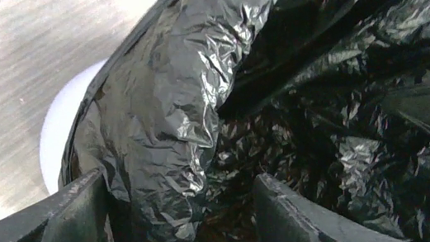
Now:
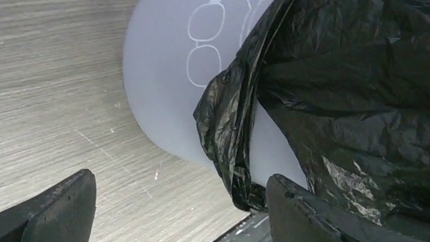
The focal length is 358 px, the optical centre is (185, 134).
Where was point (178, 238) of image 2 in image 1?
out of view
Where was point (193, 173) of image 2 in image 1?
hidden
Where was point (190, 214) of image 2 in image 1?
out of view
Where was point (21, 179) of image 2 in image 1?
out of view
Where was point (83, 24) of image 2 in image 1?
out of view
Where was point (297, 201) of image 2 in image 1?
on the gripper
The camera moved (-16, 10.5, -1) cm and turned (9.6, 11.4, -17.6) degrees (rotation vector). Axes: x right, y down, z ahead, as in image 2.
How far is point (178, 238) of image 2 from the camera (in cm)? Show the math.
Same point in image 1: out of view, so can't triangulate
Depth ≈ 39.5 cm
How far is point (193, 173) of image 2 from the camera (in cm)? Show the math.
Same point in image 1: hidden, so can't triangulate
Depth ≈ 39.9 cm
